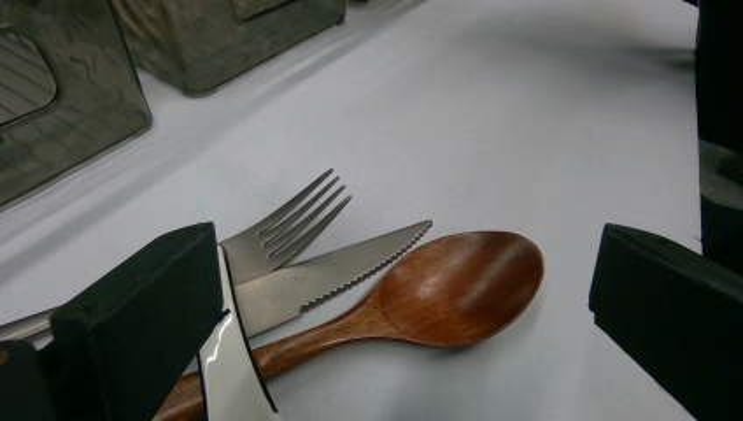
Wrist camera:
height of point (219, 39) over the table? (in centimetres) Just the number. 3
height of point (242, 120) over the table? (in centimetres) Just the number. 0
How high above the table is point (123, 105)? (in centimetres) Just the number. 2
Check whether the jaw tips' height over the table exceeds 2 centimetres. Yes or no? yes
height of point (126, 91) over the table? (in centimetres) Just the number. 2
